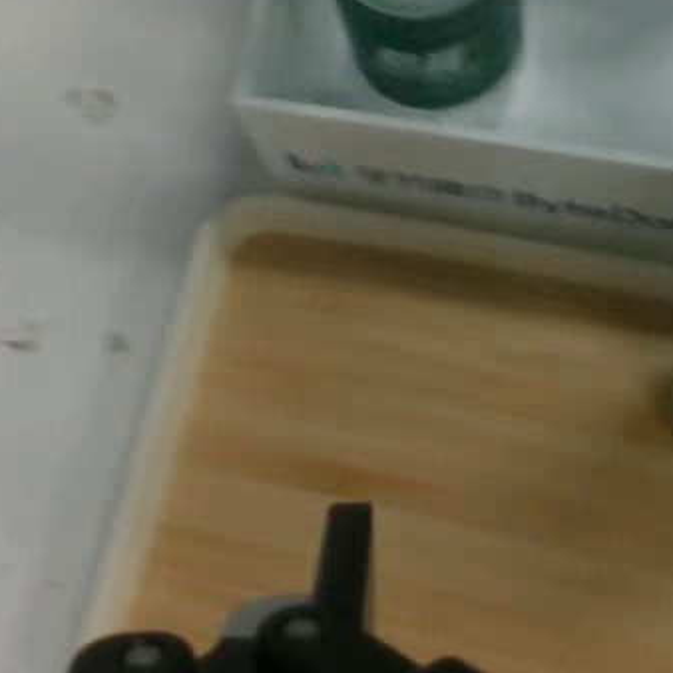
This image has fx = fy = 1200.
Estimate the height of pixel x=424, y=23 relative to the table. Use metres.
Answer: 0.092 m
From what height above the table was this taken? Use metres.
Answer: 0.405 m
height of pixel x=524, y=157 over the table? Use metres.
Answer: 0.067 m
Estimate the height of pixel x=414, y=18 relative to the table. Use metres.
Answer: 0.094 m
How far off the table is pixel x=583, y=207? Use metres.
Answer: 0.038 m
